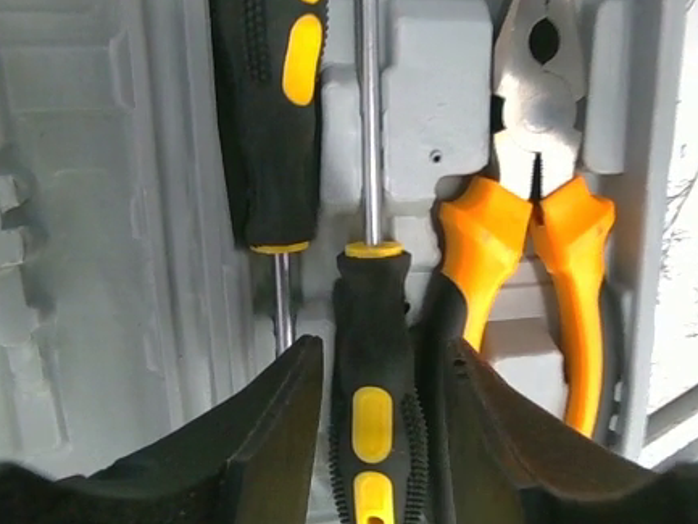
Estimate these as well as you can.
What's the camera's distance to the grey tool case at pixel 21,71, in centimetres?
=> About 15.1 cm
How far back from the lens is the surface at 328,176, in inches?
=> About 5.9 in
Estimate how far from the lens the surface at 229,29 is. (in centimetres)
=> About 13.4 cm
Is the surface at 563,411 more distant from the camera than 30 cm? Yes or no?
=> No
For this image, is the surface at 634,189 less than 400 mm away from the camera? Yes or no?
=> Yes
